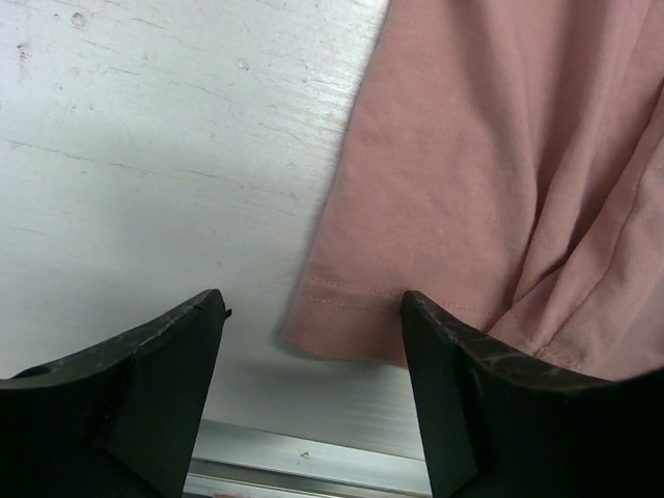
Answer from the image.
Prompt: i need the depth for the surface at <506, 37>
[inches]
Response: The depth is 5.3 inches.

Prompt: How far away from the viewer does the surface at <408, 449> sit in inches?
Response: Looks like 6.6 inches.

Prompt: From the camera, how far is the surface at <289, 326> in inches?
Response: About 6.0 inches.

